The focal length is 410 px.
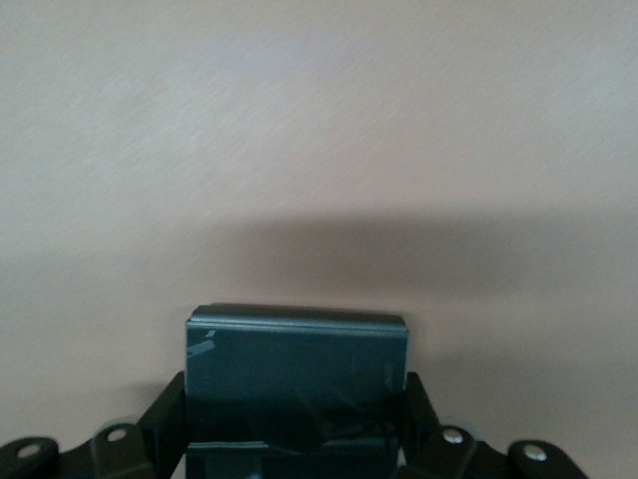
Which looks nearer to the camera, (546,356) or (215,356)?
(215,356)

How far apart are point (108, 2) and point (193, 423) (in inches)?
5.55

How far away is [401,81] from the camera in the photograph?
139 mm

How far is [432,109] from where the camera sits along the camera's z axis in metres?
0.140

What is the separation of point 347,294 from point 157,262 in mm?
69

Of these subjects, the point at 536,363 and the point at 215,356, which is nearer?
the point at 215,356

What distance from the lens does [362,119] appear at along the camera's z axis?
0.140 metres

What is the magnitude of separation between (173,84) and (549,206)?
0.139m

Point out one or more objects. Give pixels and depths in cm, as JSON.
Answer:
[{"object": "black phone", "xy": [295, 366], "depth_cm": 13.0}]

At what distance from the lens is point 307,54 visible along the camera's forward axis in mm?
138

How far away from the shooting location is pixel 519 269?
14.7cm

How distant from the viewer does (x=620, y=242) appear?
146 millimetres

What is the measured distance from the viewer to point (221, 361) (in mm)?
129

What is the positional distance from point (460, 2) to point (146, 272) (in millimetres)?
143

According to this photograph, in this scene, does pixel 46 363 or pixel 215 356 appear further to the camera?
pixel 46 363

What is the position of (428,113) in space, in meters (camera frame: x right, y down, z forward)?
(0.038, -0.044, 0.140)

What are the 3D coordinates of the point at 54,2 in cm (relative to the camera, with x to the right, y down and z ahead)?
(-8.8, -7.8, 13.6)

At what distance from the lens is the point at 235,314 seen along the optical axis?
131 millimetres
